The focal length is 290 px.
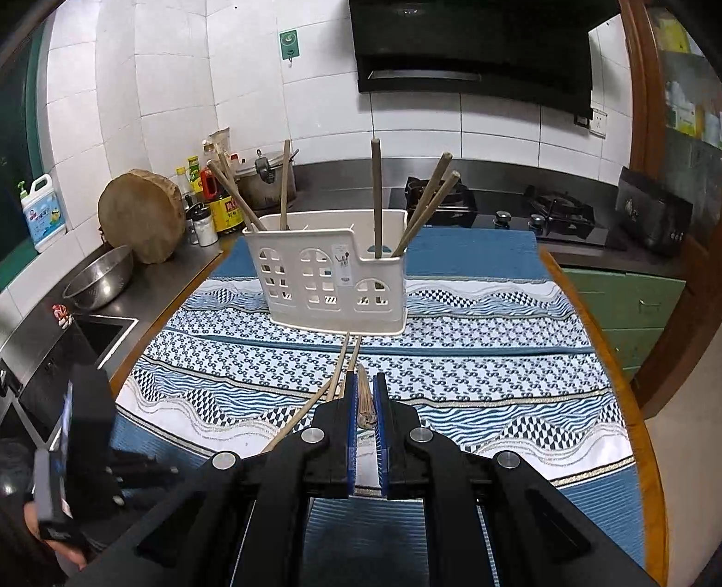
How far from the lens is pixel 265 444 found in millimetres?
248

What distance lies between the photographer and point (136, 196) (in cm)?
58.2

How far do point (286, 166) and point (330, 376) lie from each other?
0.27 meters

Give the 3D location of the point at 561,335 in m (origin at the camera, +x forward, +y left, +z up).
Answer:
(0.315, -0.272, -0.053)

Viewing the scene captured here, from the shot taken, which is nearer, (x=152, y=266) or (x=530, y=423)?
(x=530, y=423)

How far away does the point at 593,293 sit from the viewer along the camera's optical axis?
1.941ft

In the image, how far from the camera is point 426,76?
0.75m

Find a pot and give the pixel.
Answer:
(265, 180)

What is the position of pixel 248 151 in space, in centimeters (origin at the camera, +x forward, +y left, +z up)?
(103.9, 47.5, 60.9)

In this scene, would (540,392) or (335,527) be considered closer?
(335,527)

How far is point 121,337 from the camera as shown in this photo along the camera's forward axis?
0.43 m

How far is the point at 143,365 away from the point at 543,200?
1112 millimetres

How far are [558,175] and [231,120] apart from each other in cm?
136.6

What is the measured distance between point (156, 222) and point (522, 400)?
35.34 inches

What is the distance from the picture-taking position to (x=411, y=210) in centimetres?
80.3

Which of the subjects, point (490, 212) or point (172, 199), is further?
point (490, 212)

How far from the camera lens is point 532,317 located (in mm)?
351

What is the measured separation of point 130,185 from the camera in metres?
0.56
